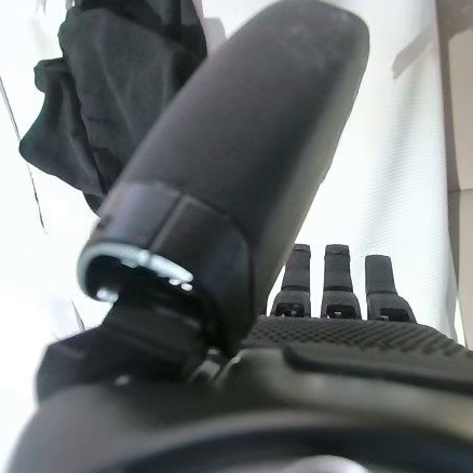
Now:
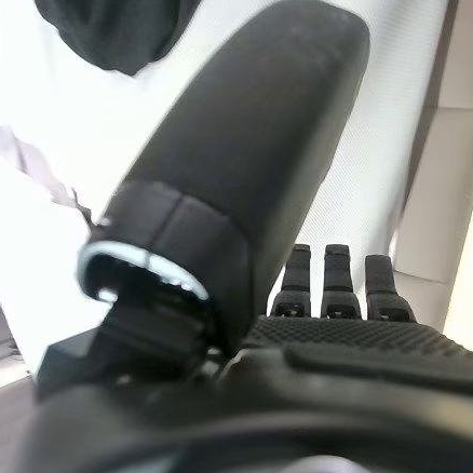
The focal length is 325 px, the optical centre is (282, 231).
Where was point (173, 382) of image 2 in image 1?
on the gripper
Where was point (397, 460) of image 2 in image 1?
on the gripper
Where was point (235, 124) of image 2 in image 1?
on the gripper
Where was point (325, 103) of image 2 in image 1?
on the gripper
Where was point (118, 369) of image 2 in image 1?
on the gripper
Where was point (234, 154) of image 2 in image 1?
on the gripper
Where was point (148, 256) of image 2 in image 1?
on the gripper
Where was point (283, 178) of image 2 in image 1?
on the gripper
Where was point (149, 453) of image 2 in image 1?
on the gripper
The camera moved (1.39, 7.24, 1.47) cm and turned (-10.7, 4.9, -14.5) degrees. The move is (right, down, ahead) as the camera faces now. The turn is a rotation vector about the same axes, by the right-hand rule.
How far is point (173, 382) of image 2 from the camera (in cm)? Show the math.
Same point in image 1: it moves with the camera, so can't triangulate
Depth: about 5.1 cm
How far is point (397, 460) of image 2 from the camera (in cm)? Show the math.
Same point in image 1: it moves with the camera, so can't triangulate
Depth: about 4.5 cm
